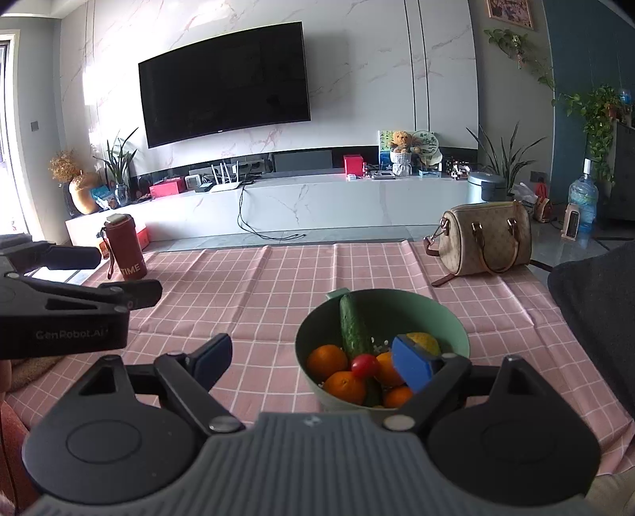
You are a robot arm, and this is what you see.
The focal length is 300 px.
Let me know whether the small red tomato located at [365, 366] exceeds 2 inches in width. Return a boolean.
=> false
What depth would a depth sensor at the camera report for the tan handbag located at [486, 238]?
=> about 19.8 inches
Find the distance between the green bowl located at [457, 330] and the camera.
=> about 12.4 inches
